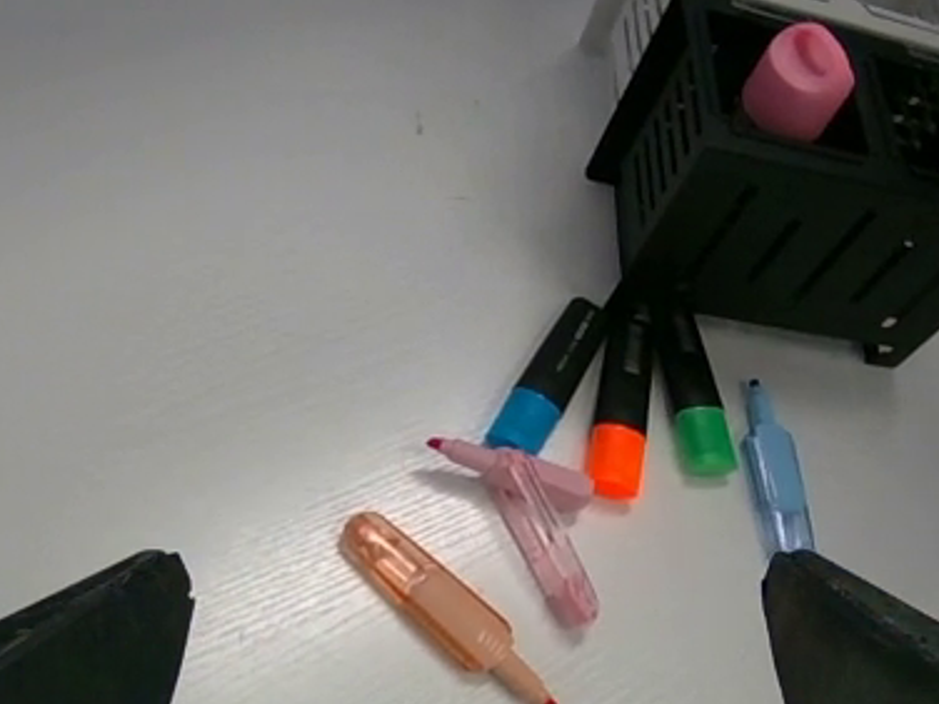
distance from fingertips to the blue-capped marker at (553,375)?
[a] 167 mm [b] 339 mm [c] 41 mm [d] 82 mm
[b]
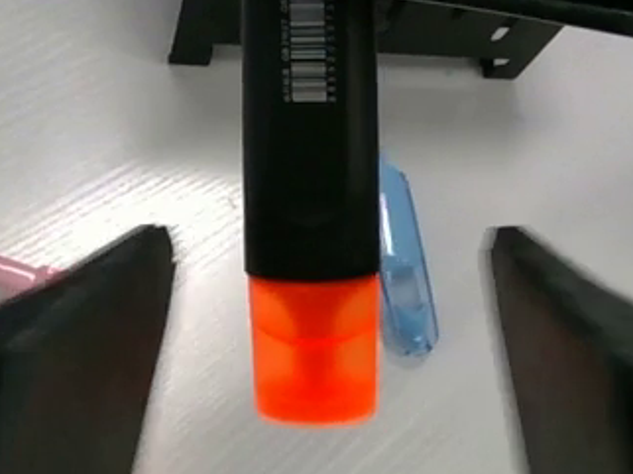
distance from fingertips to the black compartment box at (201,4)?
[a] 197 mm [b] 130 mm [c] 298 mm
[a]
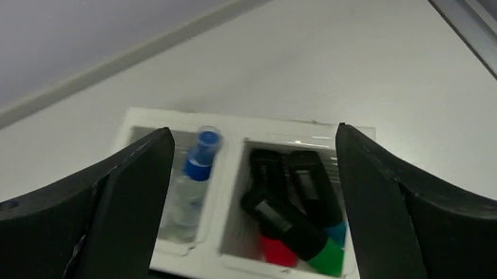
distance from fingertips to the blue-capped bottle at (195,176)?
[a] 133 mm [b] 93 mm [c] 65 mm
[a]
